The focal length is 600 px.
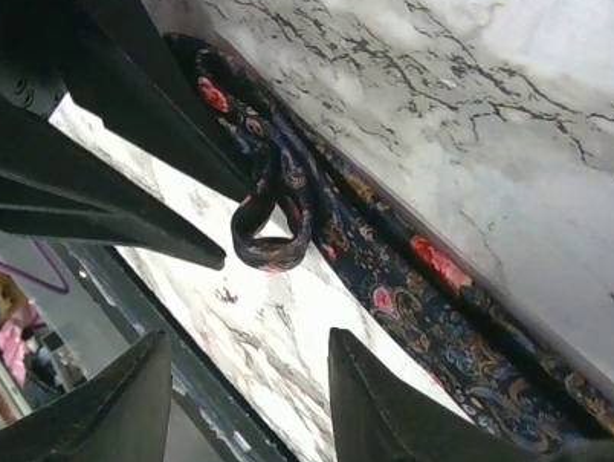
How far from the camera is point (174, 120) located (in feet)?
0.572

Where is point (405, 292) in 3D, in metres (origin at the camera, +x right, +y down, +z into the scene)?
(0.026, 0.016, 0.160)

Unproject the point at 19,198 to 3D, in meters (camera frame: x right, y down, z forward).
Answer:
(-0.085, -0.010, 0.173)

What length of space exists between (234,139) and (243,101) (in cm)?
1.2

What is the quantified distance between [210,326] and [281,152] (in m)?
0.188

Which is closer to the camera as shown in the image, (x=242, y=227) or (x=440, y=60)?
(x=440, y=60)

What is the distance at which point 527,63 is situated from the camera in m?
0.115

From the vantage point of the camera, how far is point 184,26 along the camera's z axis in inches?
7.79

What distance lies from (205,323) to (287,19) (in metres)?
0.217

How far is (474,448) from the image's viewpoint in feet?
0.243

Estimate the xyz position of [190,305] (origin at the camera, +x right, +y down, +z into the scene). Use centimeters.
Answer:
(-6.8, 4.3, 34.5)

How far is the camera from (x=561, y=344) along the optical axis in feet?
0.471

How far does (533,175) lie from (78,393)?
9.8cm

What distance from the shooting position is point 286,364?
27.9 cm

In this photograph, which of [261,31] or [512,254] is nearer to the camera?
[512,254]

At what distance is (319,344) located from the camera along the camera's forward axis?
24.1cm

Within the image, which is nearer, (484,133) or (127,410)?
(127,410)

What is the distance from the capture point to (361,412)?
9.4 centimetres

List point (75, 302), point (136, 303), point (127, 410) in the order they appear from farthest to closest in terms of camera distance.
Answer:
point (75, 302), point (136, 303), point (127, 410)

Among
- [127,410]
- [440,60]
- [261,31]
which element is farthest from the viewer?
[261,31]

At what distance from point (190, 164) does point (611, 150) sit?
0.409 ft

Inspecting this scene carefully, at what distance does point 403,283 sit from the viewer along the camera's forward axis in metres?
0.159

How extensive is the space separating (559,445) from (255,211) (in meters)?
0.103
